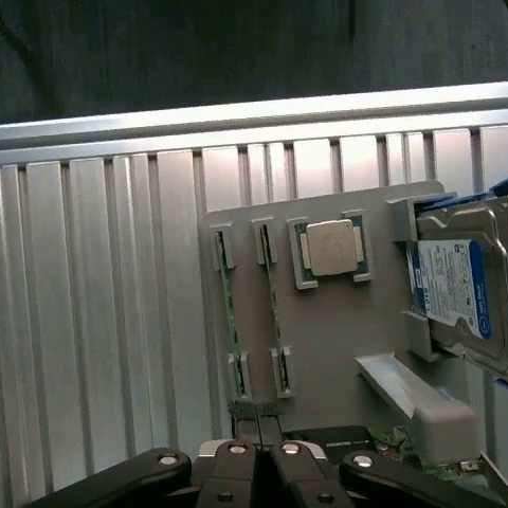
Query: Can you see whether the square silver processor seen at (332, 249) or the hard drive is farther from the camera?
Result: The square silver processor.
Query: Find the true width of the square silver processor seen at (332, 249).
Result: 3.8 cm.
